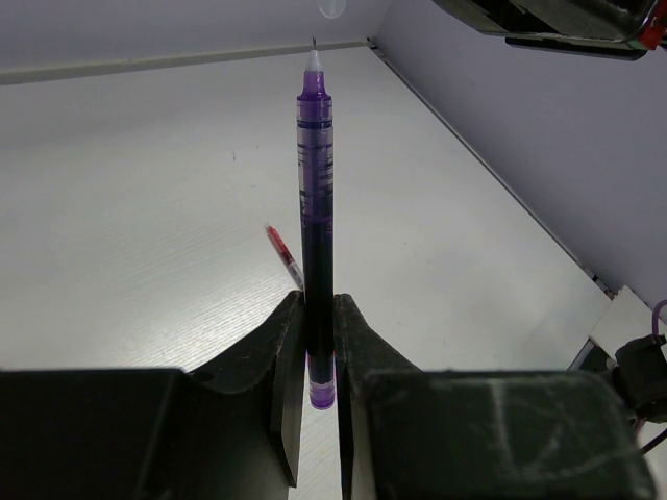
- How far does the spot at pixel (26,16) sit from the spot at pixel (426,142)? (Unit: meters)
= 0.612
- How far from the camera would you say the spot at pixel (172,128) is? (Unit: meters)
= 0.546
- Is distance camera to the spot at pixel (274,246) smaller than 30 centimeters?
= no
